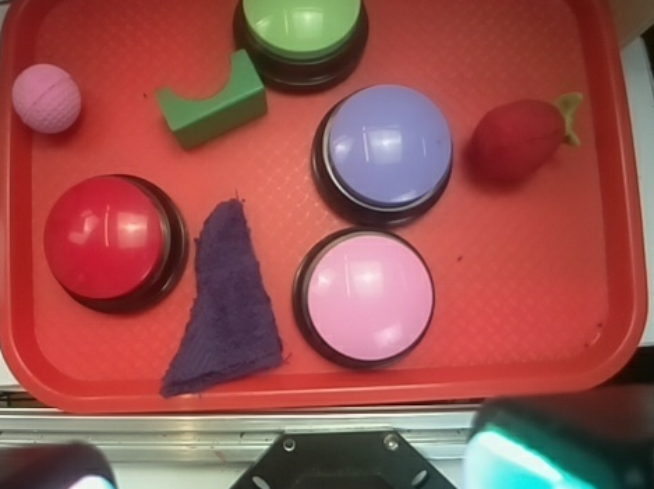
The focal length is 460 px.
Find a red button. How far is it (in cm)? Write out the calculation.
Position in the image: (105, 236)
Endpoints: (43, 244), (183, 244)
Apparent size = 183 − 43 = 140 px
True size ≈ 8.3 cm
Depth = focal length × true size ÷ apparent size = 460 × 8.3 ÷ 140 = 27.3 cm
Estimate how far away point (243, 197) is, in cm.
30.5
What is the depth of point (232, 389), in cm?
29.0
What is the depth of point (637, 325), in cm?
29.2
